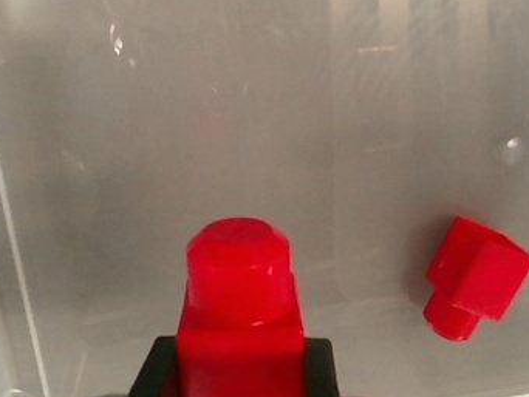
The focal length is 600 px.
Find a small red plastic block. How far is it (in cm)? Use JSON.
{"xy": [240, 332], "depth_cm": 14.5}
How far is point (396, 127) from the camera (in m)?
0.287
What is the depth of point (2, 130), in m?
0.259
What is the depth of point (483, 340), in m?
0.332
